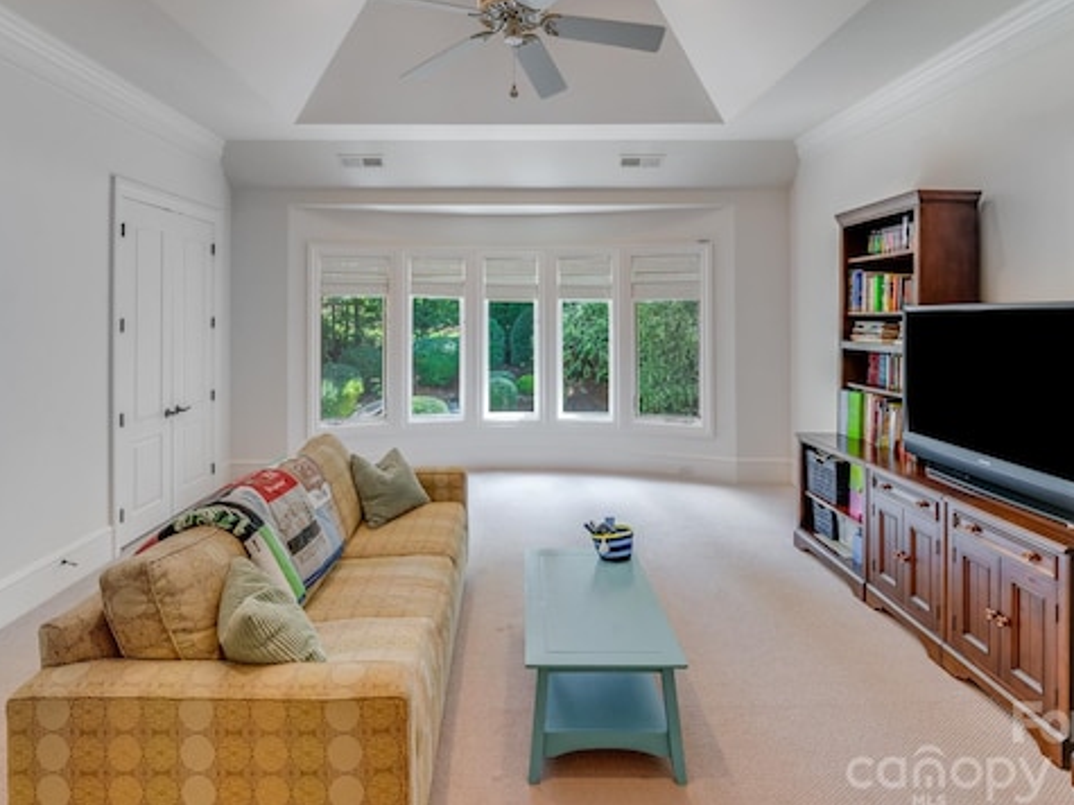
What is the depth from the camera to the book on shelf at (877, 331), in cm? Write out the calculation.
Edges: (848, 331), (900, 331)
Real span parallel to the image plane ≈ 31.3 cm
Apparent span = 900 - 848 = 52 px
Focal length ≈ 640 px
Depth = focal length · real span / apparent span = 640 · 31.3 / 52 = 385.2 cm
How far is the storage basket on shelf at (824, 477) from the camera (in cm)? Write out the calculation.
Edges: (807, 449), (846, 506)
Real span parallel to the image plane ≈ 42.1 cm
Apparent span = √((846 - 807)² + (506 - 449)²) = 69 px
Depth = focal length · real span / apparent span = 640 · 42.1 / 69 = 390.5 cm
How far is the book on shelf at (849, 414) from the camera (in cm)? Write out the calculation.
Edges: (853, 390), (849, 439)
Real span parallel to the image plane ≈ 30.7 cm
Apparent span = √((853 - 849)² + (439 - 390)²) = 49 px
Depth = focal length · real span / apparent span = 640 · 30.7 / 49 = 401.0 cm
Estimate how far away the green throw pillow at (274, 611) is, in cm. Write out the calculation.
Edges: (217, 638), (320, 639)
Real span parallel to the image plane ≈ 27.2 cm
Apparent span = √((320 - 217)² + (639 - 638)²) = 103 px
Depth = focal length · real span / apparent span = 640 · 27.2 / 103 = 169.0 cm
